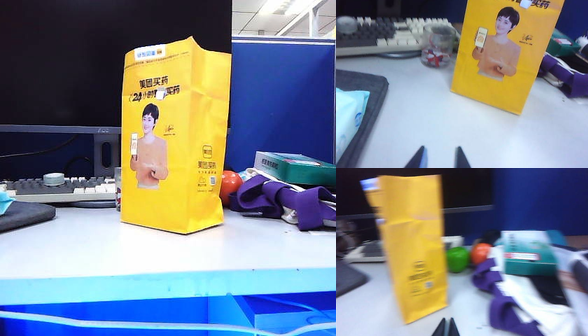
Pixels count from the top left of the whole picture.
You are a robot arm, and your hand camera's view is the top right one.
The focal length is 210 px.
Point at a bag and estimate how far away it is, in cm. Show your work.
Position in the image: (508, 36)
Opposite edges: (466, 7), (550, 37)
Size in the image = sqrt((550 - 466)^2 + (37 - 7)^2) = 89 px
Physical size: about 14.8 cm
Depth = focal length * physical size / size in the image = 210 * 14.8 / 89 = 34.9 cm
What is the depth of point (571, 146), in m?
0.36
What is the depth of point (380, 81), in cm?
38.6
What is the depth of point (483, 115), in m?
0.39
